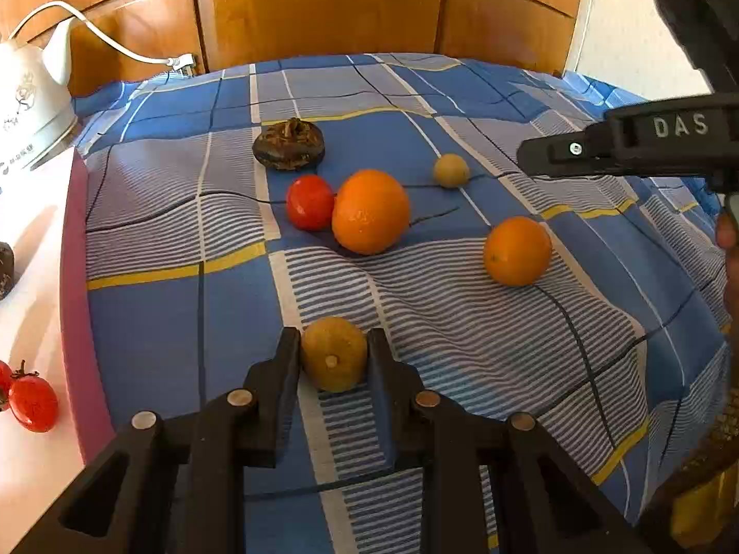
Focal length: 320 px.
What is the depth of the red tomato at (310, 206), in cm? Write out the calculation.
Actual size: about 3.1 cm
Edges: (310, 174), (310, 230)
Size in pixels = 230 - 174 = 56 px
Depth = focal length * actual size / size in pixels = 320 * 3.1 / 56 = 17.7 cm
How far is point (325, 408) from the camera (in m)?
0.11
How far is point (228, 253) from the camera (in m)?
0.15
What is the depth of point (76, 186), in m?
0.17
